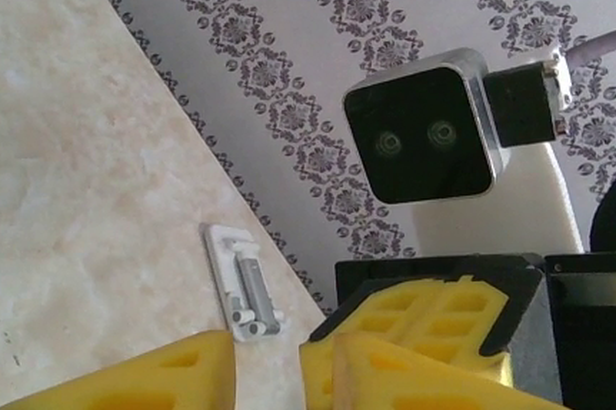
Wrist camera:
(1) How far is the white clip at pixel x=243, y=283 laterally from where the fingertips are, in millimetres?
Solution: left 37
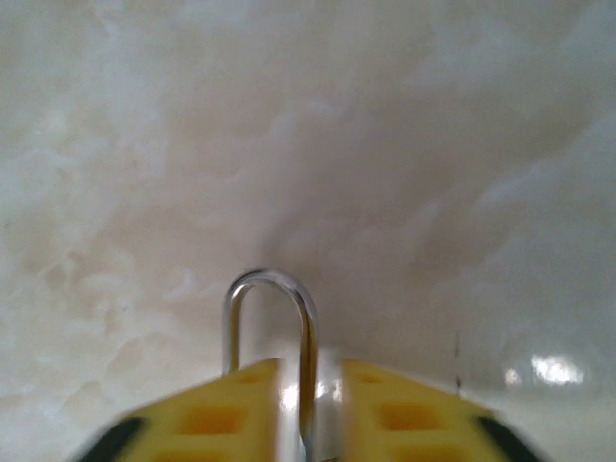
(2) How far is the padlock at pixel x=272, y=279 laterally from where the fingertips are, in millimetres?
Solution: left 10
